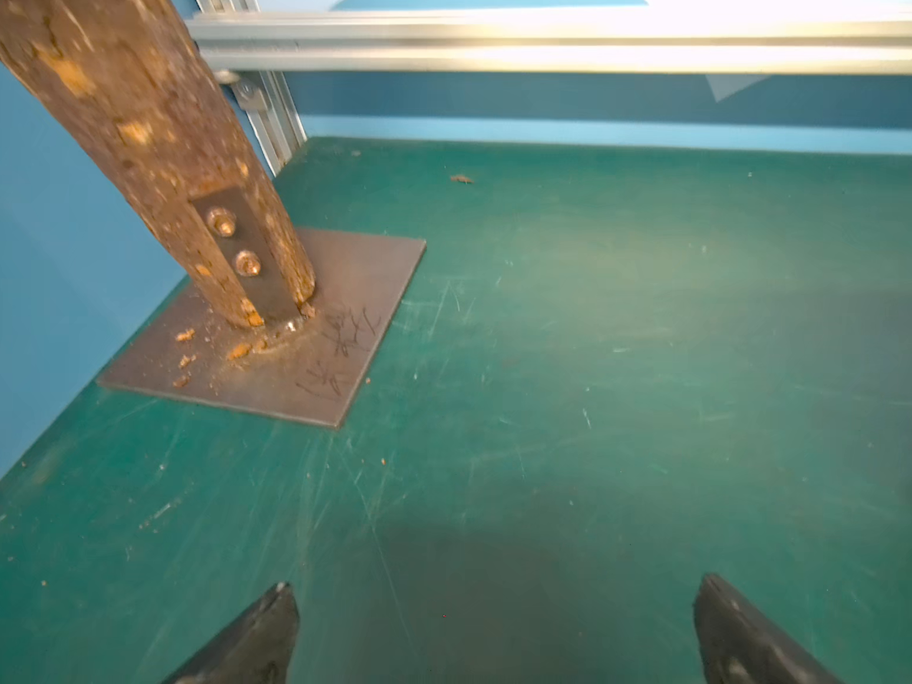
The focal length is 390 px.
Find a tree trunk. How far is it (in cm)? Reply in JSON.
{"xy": [92, 39], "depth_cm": 12.5}
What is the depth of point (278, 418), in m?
0.190
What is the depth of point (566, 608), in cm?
13.9
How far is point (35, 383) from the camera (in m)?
0.205
